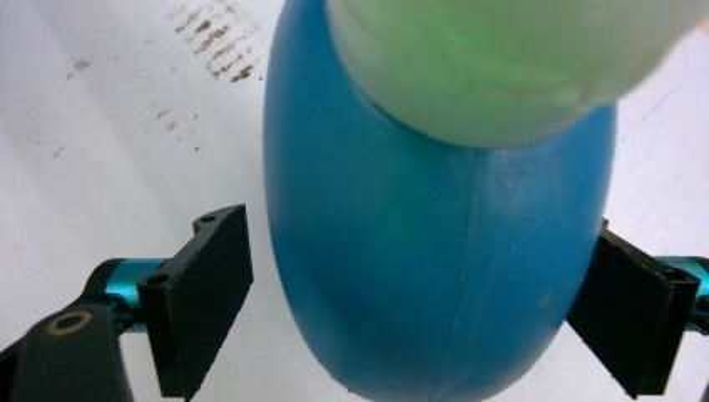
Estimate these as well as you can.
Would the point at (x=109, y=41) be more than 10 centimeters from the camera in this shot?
Yes.
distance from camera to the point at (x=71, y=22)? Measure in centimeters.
23.7 centimeters.
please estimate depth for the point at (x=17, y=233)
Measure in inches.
8.1 inches.
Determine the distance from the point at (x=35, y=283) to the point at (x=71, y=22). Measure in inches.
6.6 inches.
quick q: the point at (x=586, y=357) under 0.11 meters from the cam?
No.
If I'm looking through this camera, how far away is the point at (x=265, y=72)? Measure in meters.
0.233 meters.
